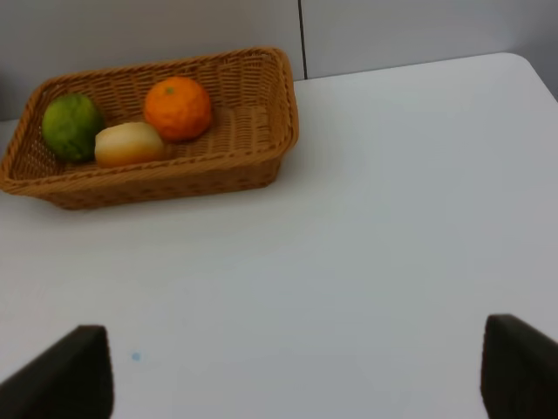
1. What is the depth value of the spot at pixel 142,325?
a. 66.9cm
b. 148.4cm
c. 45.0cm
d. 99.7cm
c. 45.0cm
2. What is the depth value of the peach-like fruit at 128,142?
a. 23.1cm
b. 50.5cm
b. 50.5cm
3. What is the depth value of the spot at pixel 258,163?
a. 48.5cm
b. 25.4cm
a. 48.5cm
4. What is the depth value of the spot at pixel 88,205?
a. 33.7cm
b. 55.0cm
b. 55.0cm
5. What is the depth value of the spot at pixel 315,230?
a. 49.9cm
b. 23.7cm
a. 49.9cm
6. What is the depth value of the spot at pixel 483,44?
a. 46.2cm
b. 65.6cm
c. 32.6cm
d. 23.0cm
b. 65.6cm
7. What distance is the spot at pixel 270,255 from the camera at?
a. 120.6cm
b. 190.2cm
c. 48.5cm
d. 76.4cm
c. 48.5cm
